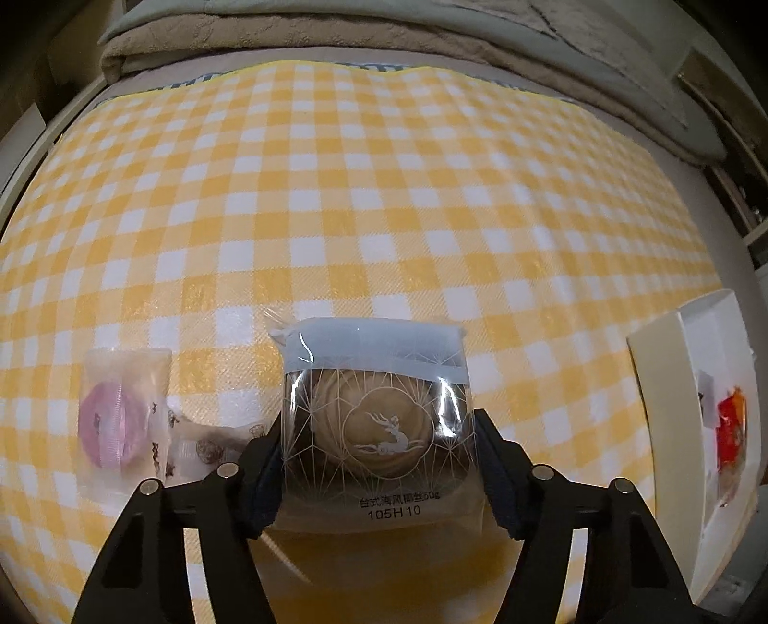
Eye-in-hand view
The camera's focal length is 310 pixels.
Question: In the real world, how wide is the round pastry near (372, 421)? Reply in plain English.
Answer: 3.9 centimetres or so.

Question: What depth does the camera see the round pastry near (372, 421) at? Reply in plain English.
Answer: That's 9.5 centimetres.

